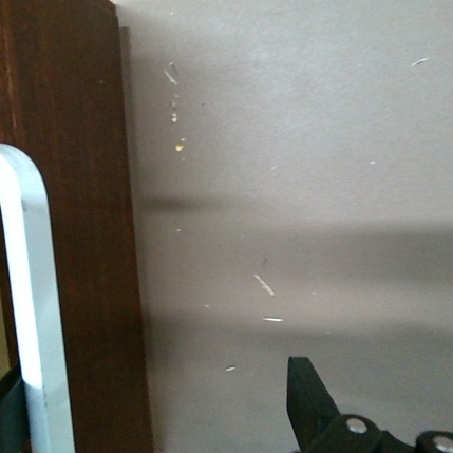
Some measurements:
Should the end effector go left or right so it's aligned with the handle at (27, 270)?

The answer is left.

Could you estimate how far the handle at (27, 270) is from the camera? A rough figure will do.

Roughly 5 inches.

